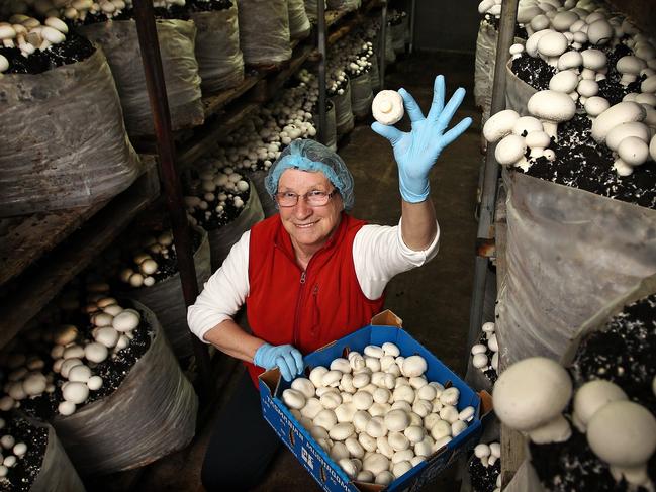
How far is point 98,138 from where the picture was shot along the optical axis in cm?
171

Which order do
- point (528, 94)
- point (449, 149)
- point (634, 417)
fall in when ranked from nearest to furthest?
point (634, 417) → point (528, 94) → point (449, 149)

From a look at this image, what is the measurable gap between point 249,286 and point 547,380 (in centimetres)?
141

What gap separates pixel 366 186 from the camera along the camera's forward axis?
4688 mm

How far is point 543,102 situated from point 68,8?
156cm

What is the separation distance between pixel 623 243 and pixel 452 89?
6.40 metres

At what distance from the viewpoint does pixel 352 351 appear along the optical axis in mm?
1752

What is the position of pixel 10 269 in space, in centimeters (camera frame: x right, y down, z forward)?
(-80, 6, 142)

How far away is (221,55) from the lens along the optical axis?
2.67 meters

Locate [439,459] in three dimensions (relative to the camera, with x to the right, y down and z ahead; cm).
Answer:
(27, 51, 135)

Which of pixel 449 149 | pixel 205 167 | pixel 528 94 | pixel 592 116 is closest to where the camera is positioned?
pixel 592 116

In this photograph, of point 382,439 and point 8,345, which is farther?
point 8,345

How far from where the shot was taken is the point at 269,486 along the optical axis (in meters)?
2.32

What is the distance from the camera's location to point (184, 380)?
7.27 feet

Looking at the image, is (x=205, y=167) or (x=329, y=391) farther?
(x=205, y=167)

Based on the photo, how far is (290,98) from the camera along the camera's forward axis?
4391mm

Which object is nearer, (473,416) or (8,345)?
(473,416)

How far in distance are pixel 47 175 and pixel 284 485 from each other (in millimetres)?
1521

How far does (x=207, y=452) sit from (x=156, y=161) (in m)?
1.09

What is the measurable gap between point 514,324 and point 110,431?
1.40 m

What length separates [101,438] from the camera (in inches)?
73.0

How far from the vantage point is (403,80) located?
285 inches

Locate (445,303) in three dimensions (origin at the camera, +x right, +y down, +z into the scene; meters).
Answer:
(0.69, 0.34, 3.31)
